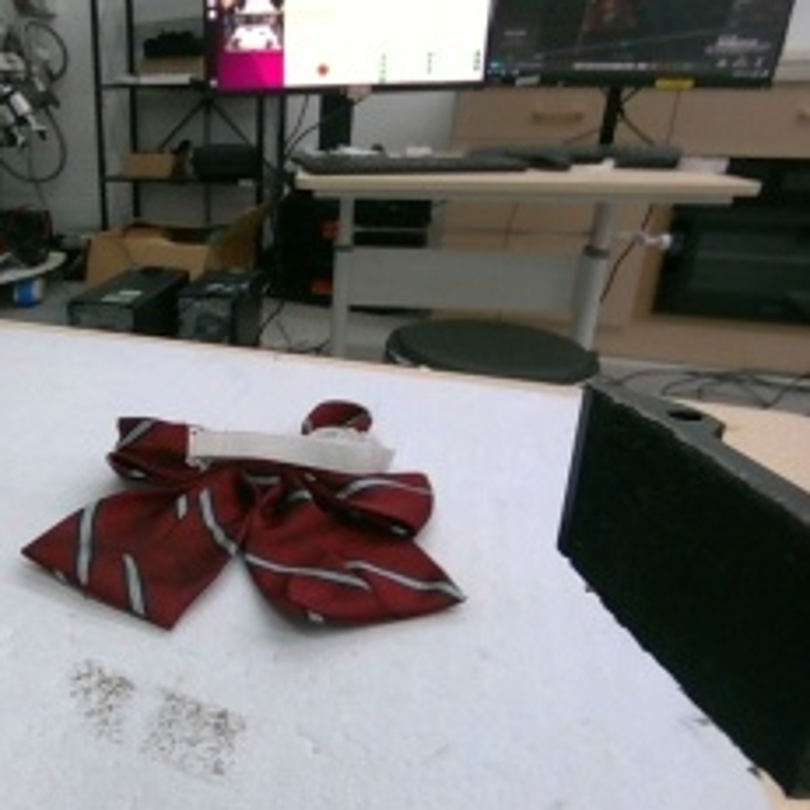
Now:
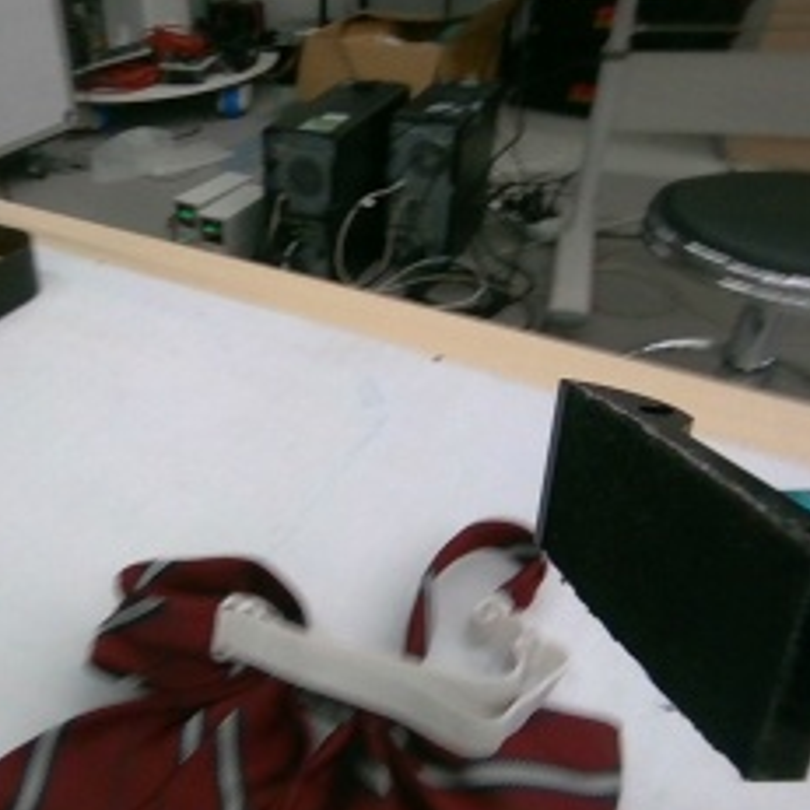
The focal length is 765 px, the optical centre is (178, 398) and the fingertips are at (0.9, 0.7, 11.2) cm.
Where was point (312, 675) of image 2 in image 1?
[253, 453]
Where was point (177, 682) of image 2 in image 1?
[168, 474]
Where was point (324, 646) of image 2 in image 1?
[258, 436]
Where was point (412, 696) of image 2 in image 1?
[313, 453]
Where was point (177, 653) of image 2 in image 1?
[166, 458]
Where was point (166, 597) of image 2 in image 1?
[153, 426]
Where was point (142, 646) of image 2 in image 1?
[143, 453]
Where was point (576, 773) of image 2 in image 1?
[409, 485]
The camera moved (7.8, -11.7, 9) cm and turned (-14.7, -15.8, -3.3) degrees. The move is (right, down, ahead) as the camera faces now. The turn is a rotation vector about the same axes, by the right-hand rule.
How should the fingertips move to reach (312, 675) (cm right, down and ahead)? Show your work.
Same point in image 1: (253, 453)
Lens distortion: small
Without the rotation = (253, 453) rotated by (14.7, 15.8, 3.3) degrees = (484, 262)
Shift in y = 262 − 675 = -413 px
Pixels from centre = 262 − 398 = -136 px
Depth = (focal length × move down − pixels from centre × move ahead) / shift = (765 × (-11.7) − (-136) × 9) / (-413) = (-8950.5 − (-1224)) / (-413) = -7726.5 / (-413) = 18.7 cm
Right of the camera = (x − centre x) × depth / focal length = (312 − 178) × 18.7 / 765 = 3.3 cm
Down from the camera = (y − centre y) × depth / focal length = (675 − 398) × 18.7 / 765 = 6.8 cm
Offset = (right, down, depth) − fingertips = (3.3, 6.8, 18.7) − (0.9, 0.7, 11.2) = (2.4, 6.1, 7.5) cm
Between the fingers? no
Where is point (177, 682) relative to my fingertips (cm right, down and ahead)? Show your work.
Same point in image 1: (168, 474)
Lens distortion: small
Without the rotation = (168, 474) rotated by (14.7, 15.8, 3.3) degrees = (387, 280)
Shift in y = 280 − 682 = -402 px
Pixels from centre = 280 − 398 = -118 px
Depth = (focal length × move down − pixels from centre × move ahead) / shift = (765 × (-11.7) − (-118) × 9) / (-402) = (-8950.5 − (-1062)) / (-402) = -7888.5 / (-402) = 19.6 cm
Right of the camera = (x − centre x) × depth / focal length = (177 − 178) × 19.6 / 765 = 0.0 cm
Down from the camera = (y − centre y) × depth / focal length = (682 − 398) × 19.6 / 765 = 7.3 cm
Offset = (right, down, depth) − fingertips = (0.0, 7.3, 19.6) − (0.9, 0.7, 11.2) = (-0.9, 6.6, 8.4) cm
Between the fingers? no
